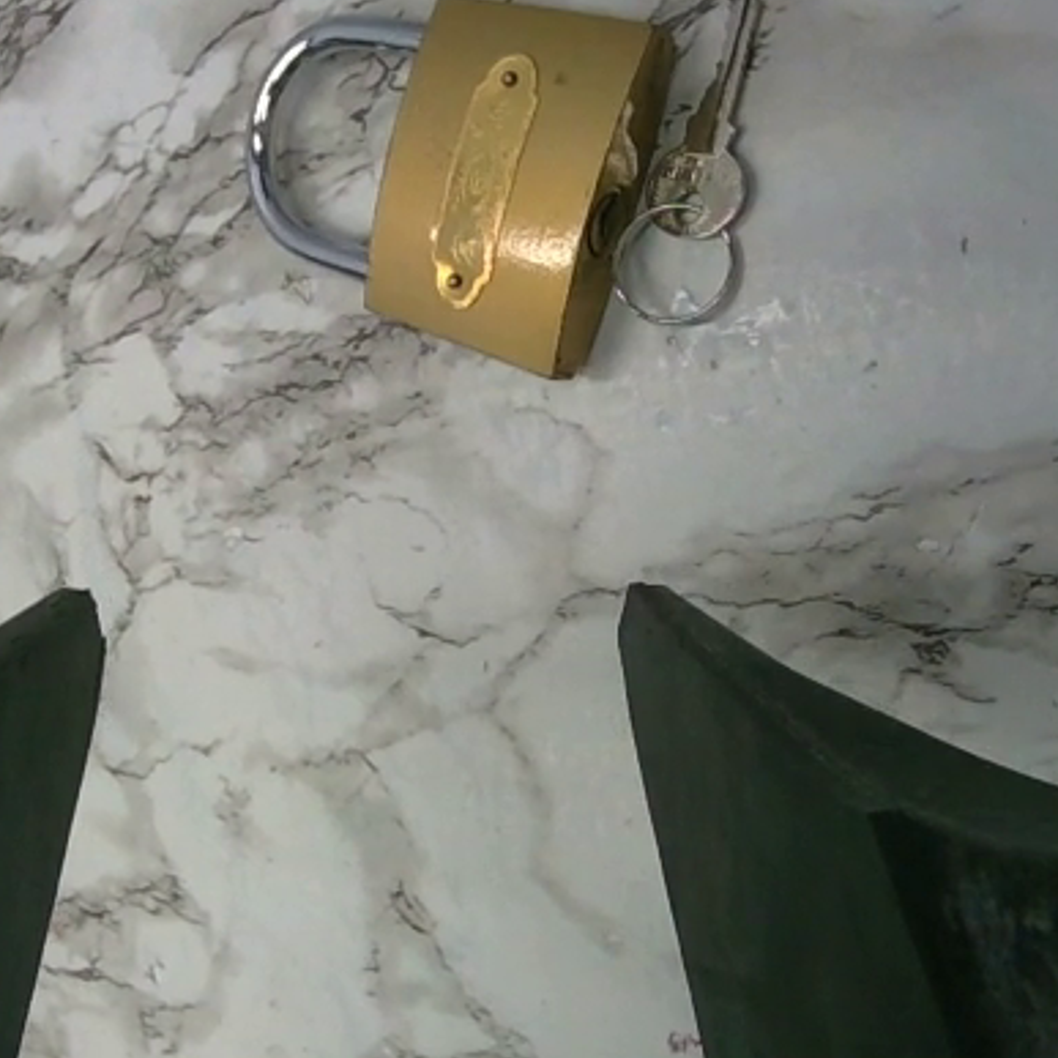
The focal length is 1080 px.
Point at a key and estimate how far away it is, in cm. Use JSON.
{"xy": [703, 179], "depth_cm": 19.7}
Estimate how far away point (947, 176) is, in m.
0.174
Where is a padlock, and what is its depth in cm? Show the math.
Position in the image: (534, 107)
Edge pixels: (393, 319), (492, 4)
Size in the image = √((492 - 393)² + (319 - 4)²) = 330 px
Real size ≈ 6.5 cm
Distance = focal length · real size / size in the image = 1080 · 6.5 / 330 = 21.3 cm
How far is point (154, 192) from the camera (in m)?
0.294
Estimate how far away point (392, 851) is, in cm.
25.8
